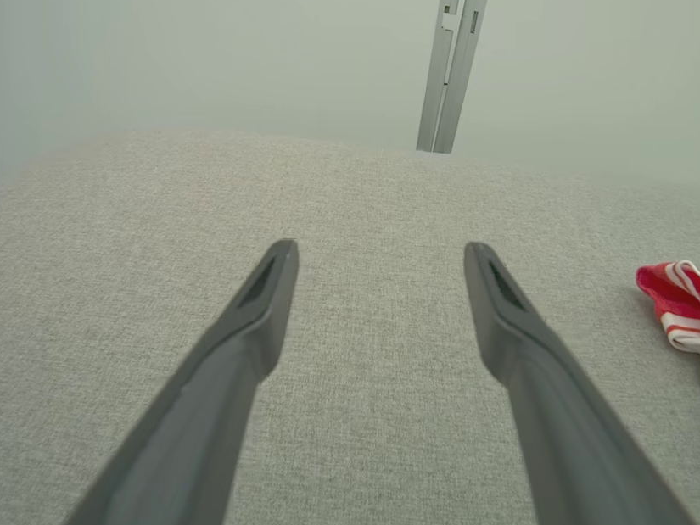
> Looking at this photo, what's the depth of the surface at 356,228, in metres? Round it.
0.33 m
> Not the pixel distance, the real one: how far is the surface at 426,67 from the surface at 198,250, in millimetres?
615 mm
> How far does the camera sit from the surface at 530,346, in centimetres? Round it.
7 cm
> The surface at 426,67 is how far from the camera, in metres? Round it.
0.73 m
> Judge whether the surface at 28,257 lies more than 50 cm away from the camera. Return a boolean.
false
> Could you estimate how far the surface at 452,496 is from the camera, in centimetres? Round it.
19 cm
